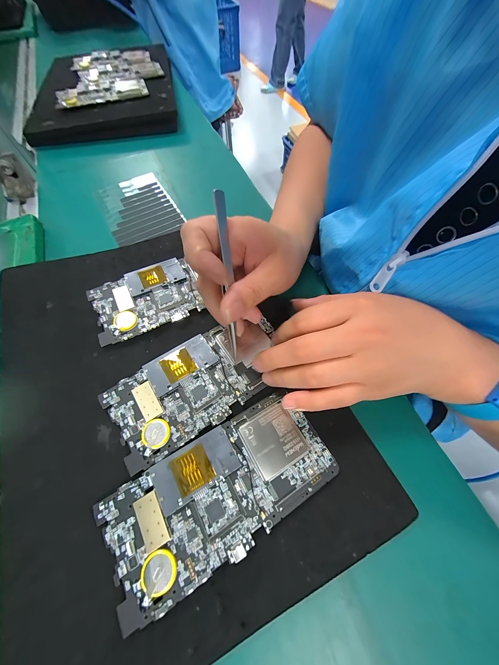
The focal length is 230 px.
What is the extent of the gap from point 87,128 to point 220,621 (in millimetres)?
613

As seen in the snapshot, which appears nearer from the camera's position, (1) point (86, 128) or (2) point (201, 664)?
(2) point (201, 664)

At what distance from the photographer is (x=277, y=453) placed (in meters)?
0.17

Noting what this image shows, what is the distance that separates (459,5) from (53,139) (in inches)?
20.55

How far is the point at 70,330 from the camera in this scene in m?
0.22

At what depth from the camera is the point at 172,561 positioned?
0.14 m

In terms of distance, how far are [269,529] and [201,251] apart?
18.4 cm

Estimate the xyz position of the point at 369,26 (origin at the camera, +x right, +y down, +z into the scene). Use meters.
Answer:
(0.078, -0.198, 0.151)

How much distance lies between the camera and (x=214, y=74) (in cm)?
83.6

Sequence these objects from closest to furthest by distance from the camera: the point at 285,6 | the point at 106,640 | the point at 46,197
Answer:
the point at 106,640
the point at 46,197
the point at 285,6

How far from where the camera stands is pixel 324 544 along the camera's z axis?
0.15 m

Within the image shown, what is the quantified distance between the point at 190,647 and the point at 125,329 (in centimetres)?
21.6

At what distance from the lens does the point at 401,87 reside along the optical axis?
0.521 ft

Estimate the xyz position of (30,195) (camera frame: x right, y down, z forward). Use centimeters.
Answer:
(-31.0, -19.5, 33.1)

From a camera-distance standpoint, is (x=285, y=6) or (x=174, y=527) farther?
(x=285, y=6)

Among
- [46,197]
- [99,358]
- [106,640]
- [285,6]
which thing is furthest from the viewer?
[285,6]

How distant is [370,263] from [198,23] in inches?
40.29

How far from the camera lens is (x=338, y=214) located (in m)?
0.23

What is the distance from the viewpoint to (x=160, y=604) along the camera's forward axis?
5.24 inches

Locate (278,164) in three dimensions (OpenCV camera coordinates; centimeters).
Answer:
(17.9, -102.6, 142.2)

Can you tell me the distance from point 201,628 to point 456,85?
353 millimetres

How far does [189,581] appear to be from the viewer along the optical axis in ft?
0.45

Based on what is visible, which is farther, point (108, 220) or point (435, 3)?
point (108, 220)
